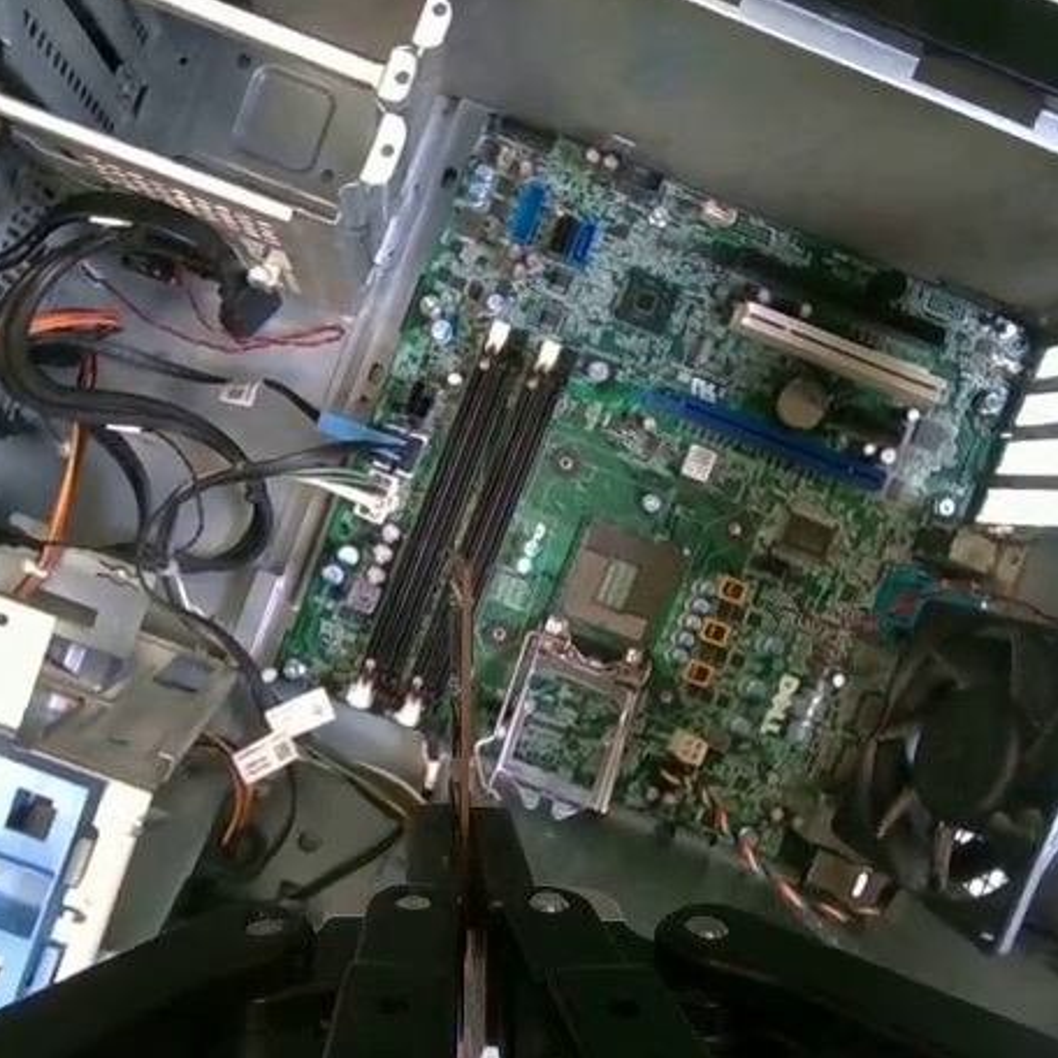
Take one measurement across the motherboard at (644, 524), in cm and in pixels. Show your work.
Real size ≈ 24.9 cm
Edge pixels: (537, 800), (764, 218)
Size in pixels = √((764 - 537)² + (800 - 218)²) = 625 px
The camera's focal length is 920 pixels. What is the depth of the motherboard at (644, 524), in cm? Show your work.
Distance from the camera = focal length · real size / size in pixels = 920 · 24.9 / 625 = 36.7 cm
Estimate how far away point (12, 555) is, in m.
0.32
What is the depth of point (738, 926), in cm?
11.0
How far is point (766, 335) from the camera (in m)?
0.36
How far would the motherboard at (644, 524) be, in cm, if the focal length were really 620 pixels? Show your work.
Distance from the camera = focal length · real size / size in pixels = 620 · 24.9 / 625 = 24.7 cm
